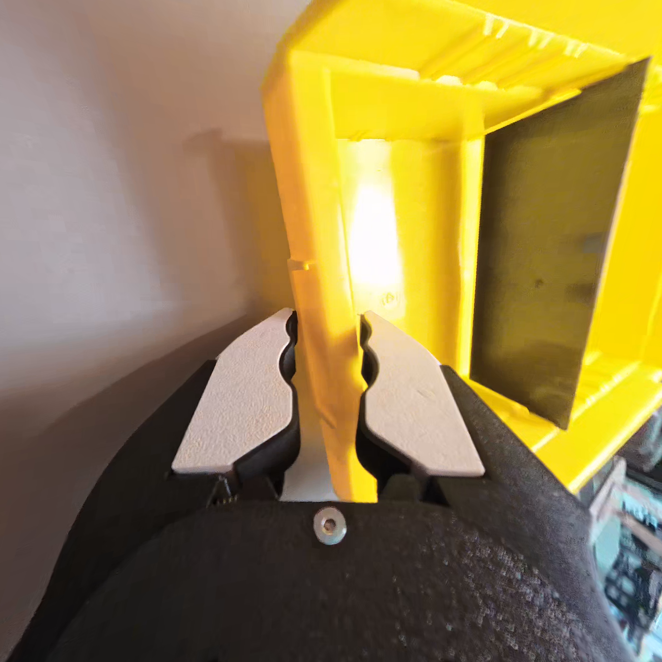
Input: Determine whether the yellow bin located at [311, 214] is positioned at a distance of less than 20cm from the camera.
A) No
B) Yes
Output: B
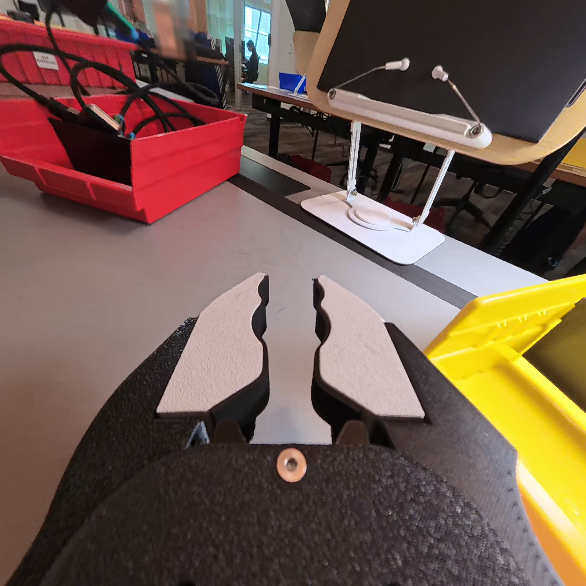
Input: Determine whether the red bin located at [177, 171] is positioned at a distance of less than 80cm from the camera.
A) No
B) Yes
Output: B
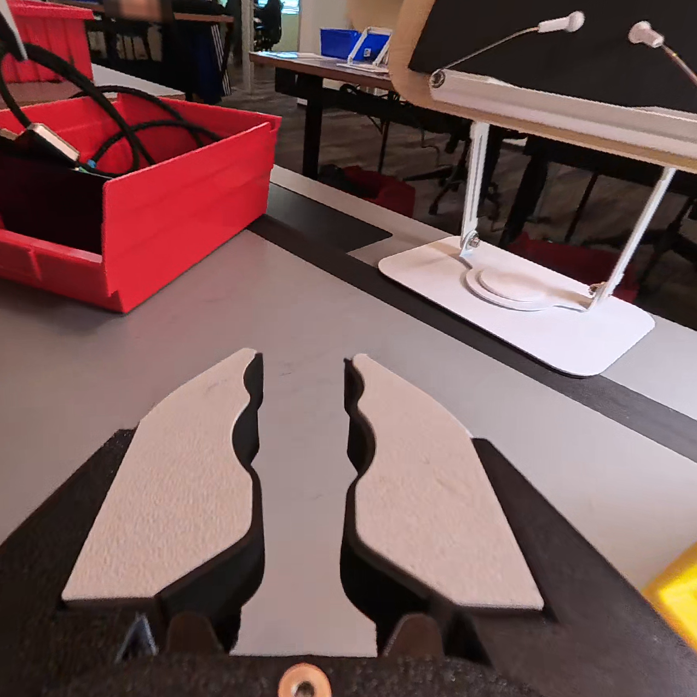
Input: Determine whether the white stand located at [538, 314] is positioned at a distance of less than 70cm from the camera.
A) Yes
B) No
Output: A
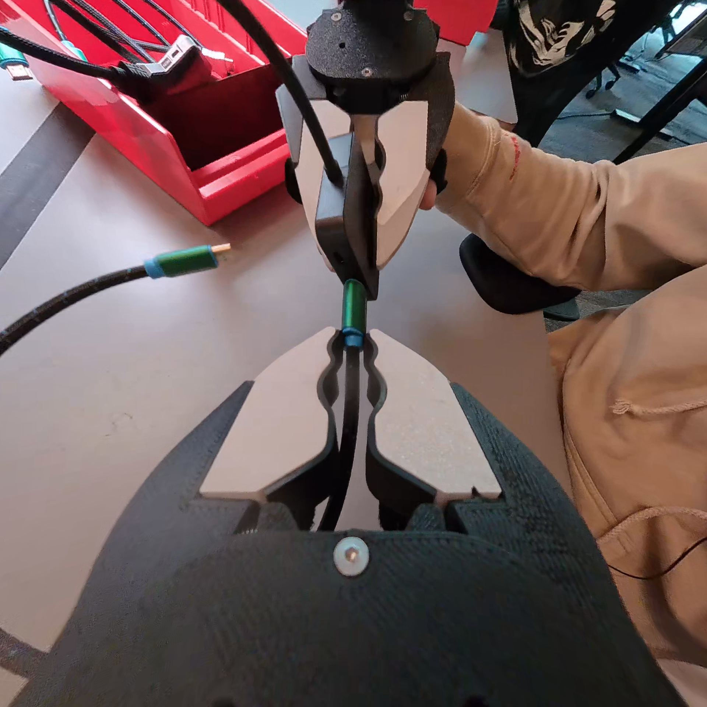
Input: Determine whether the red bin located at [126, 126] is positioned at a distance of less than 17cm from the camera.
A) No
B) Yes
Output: A
